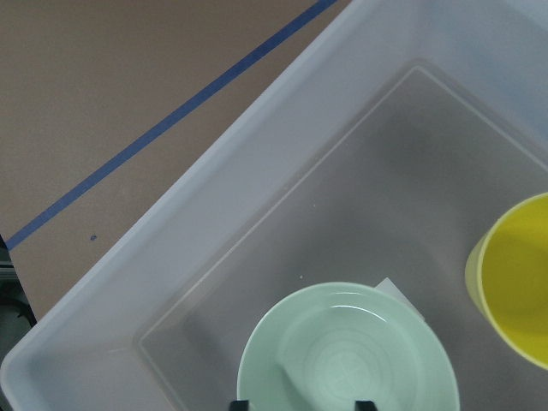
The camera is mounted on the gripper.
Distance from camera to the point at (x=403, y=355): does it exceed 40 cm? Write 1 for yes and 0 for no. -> 0
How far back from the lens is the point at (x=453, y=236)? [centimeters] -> 25.9
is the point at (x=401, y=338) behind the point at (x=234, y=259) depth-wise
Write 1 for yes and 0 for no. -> 0
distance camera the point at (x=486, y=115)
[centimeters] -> 26.5
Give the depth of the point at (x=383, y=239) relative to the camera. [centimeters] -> 27.0
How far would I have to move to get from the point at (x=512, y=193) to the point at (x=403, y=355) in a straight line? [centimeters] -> 12.4
